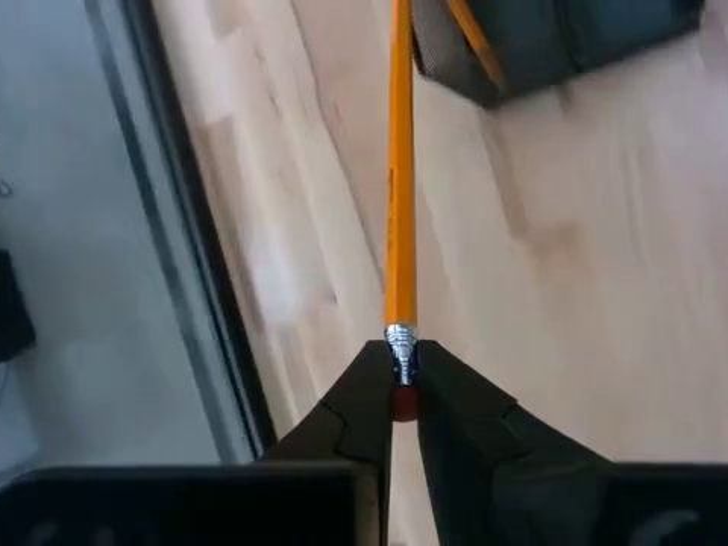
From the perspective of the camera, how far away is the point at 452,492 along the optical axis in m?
0.071

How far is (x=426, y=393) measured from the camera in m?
0.083

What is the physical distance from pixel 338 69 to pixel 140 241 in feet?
5.492

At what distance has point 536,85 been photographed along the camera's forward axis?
264 millimetres

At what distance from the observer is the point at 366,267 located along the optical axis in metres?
0.341

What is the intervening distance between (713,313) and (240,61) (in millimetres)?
345

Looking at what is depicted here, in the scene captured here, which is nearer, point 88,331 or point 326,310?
point 326,310

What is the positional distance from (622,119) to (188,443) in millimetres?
1916

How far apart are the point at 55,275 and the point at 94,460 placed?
2.782 ft

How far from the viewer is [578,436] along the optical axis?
0.287 meters

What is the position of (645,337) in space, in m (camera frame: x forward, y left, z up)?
(0.262, -0.150, -0.035)

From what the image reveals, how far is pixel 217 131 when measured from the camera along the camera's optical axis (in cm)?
38.9

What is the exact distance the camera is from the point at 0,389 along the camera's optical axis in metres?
2.473

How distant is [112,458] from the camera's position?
2.097 m

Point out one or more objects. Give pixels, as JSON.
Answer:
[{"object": "thin orange pencil", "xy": [398, 167]}]

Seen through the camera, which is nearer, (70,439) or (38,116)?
(38,116)

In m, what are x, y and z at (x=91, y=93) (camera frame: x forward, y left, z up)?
(1.805, 1.015, 0.668)

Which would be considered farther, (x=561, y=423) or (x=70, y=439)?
(x=70, y=439)
